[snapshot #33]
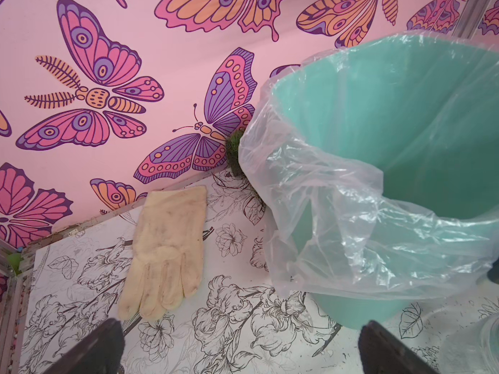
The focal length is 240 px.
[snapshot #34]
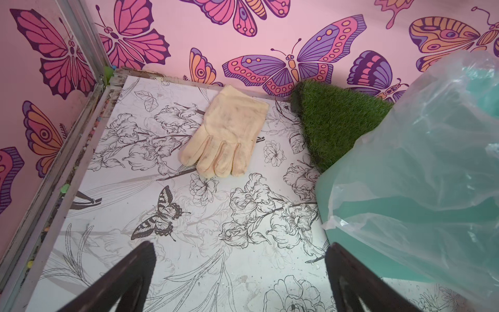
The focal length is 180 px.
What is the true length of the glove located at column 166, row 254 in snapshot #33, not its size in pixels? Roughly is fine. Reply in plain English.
I'd say 24 centimetres.
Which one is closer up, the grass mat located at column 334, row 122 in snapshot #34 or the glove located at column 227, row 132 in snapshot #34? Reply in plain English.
It's the glove.
